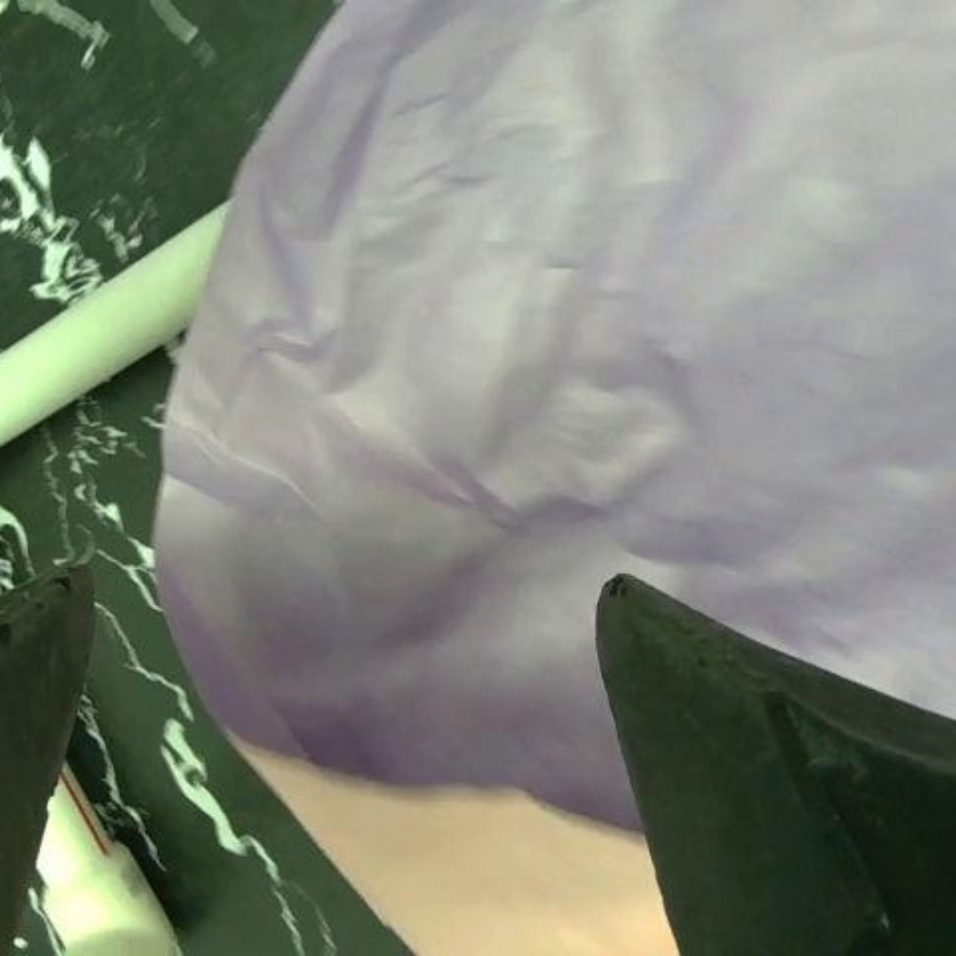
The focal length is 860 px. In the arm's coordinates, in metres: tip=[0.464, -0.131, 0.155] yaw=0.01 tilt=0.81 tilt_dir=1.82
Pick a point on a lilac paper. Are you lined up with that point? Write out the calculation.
Lilac paper: pixel (721, 359)
Spot straight below the gripper: (426, 521)
Gap right in the picture ≈ 0.073 m
Gap up in the picture ≈ 0.043 m
Picture right, in the arm's axes = (cos(yaw), sin(yaw)) = (cos(0.01), sin(0.01)) = (1.000, 0.010)
Picture up, in the arm's axes = (-sin(yaw), cos(yaw)) = (-0.010, 1.000)
Move = gap right * picture right + gap up * picture up = 0.073 * (1.000, 0.010) + 0.043 * (-0.010, 1.000) = (0.073, 0.044) m
Target = tip + move = (0.464, -0.131) + (0.073, 0.044) = (0.537, -0.087) m
Length of the move = sqrt(0.073^2 + 0.044^2) = 0.085 m
Lined up (within 0.02 m)? 0.085 >= 0.02, so no
